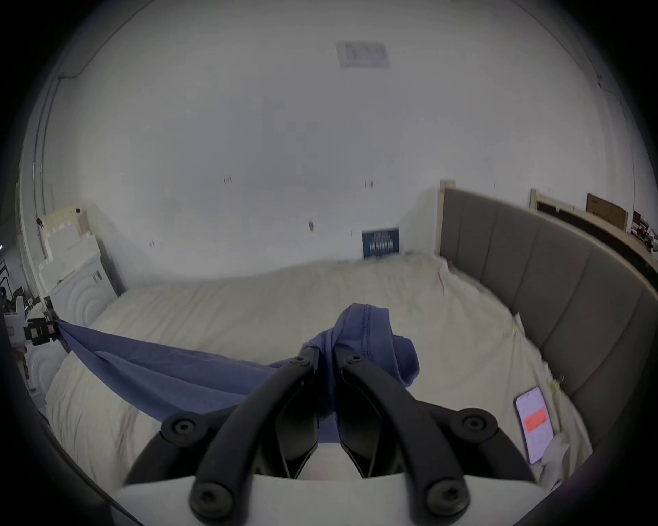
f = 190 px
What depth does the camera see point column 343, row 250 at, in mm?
Approx. 905 millimetres.
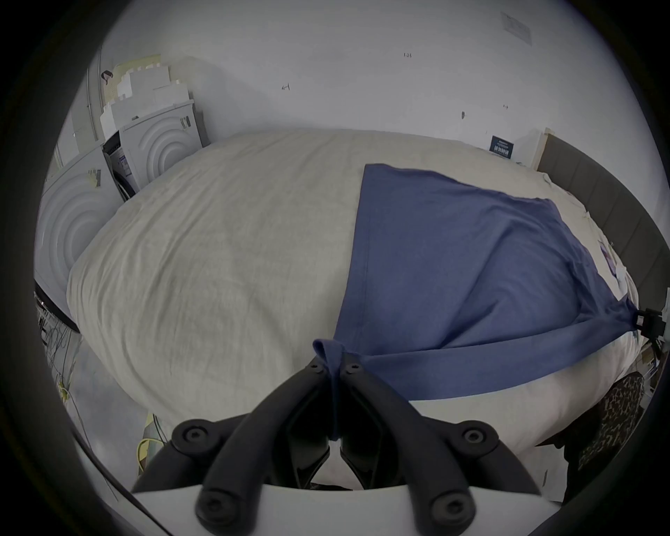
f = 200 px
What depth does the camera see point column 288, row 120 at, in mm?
Approx. 916 millimetres.
